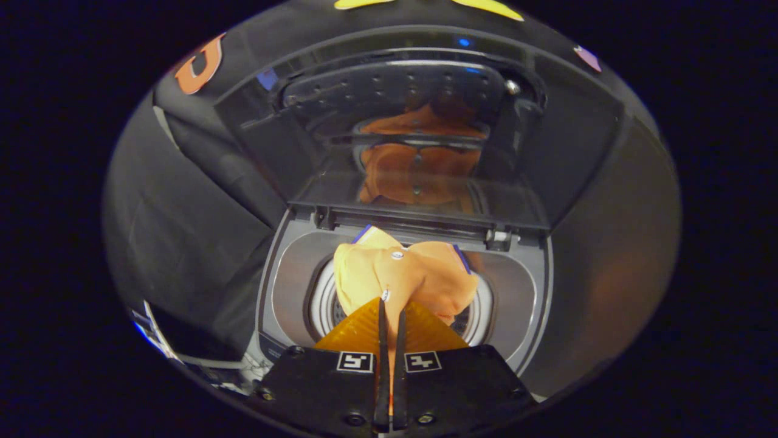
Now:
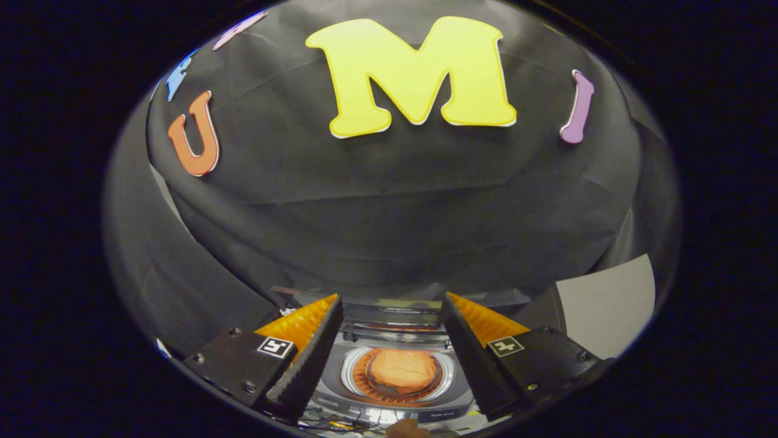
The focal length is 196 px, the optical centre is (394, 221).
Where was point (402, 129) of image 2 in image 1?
out of view
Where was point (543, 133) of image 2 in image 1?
out of view
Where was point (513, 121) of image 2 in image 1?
out of view
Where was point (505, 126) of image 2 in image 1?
out of view
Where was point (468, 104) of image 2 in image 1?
out of view
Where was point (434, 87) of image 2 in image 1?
out of view
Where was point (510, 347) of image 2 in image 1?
on the gripper
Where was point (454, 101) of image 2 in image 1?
out of view
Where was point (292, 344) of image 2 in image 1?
on the gripper
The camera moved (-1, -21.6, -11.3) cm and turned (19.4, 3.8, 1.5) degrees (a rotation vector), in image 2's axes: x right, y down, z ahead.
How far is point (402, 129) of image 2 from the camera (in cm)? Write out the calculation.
Same point in image 1: out of view, so can't triangulate
Estimated depth ≈ 33.6 cm
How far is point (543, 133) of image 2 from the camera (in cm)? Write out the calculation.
Same point in image 1: out of view, so can't triangulate
Estimated depth ≈ 30.1 cm
